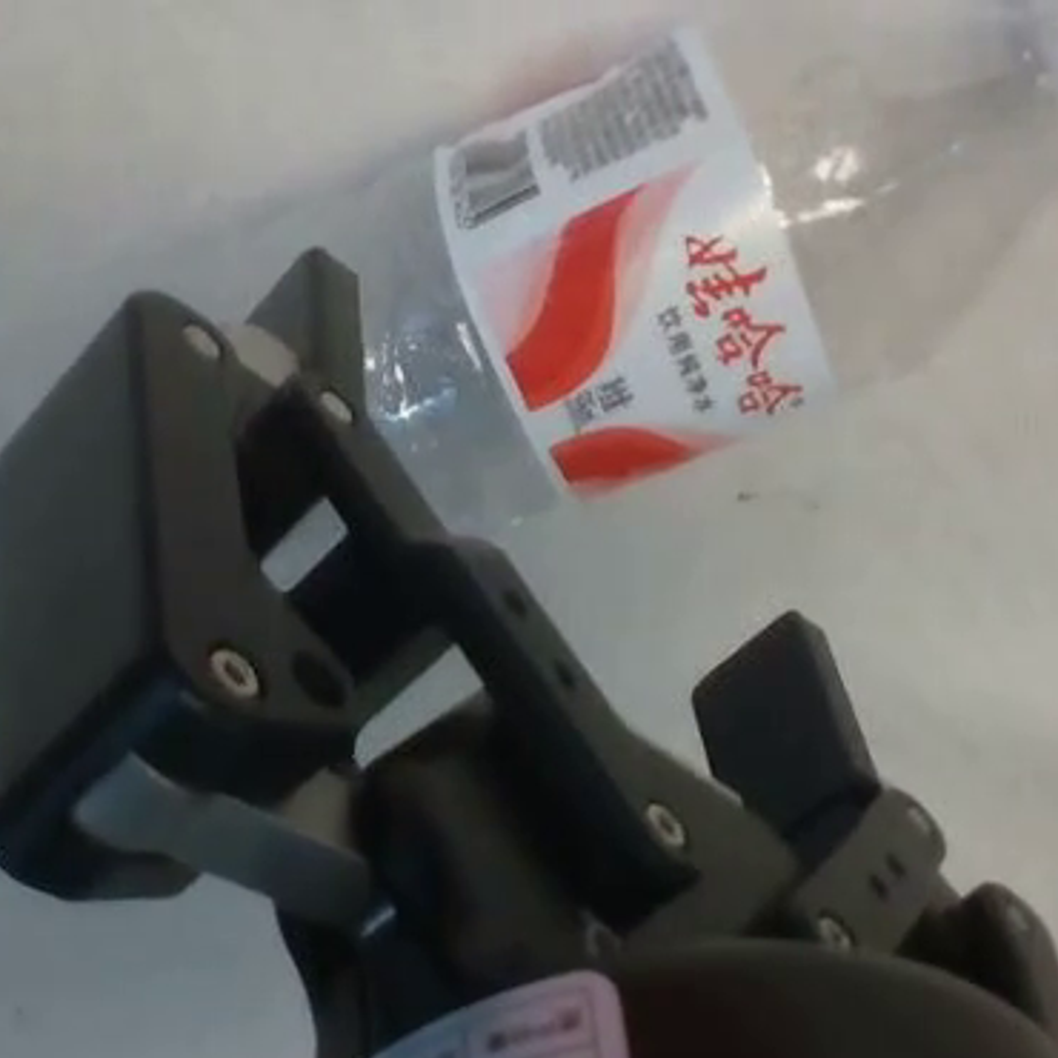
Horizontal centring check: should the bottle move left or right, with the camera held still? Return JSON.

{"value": "left"}

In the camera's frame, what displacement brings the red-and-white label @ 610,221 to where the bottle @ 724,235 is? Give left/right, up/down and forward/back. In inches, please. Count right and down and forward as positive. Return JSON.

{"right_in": 0.7, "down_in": 0.1, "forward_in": -0.1}

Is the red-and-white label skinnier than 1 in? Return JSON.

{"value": false}

